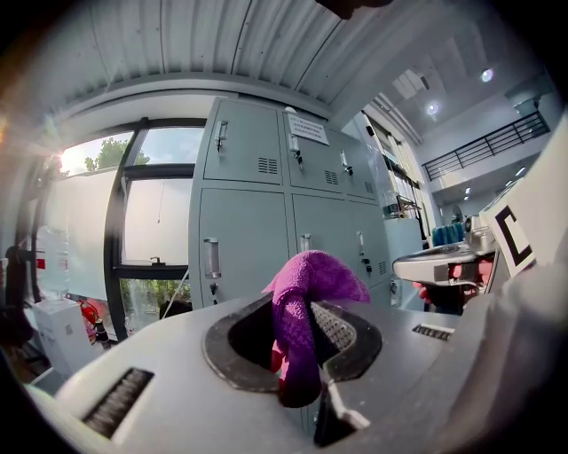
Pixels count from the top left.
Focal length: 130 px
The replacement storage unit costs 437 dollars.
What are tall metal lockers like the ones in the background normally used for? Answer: They are normally used for storing belongings or supplies securely.
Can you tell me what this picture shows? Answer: A wide-angle view from a gripper shows a bright room with tall grey cabinets, a large window on the left, and a purple cloth at the gripper.
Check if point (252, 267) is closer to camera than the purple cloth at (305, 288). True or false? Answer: false
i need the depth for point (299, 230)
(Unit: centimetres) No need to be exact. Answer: about 44 centimetres
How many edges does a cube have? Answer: Twelve edges
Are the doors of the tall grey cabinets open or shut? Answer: The cabinet doors are shut.
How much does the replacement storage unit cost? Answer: It costs 437 dollars.
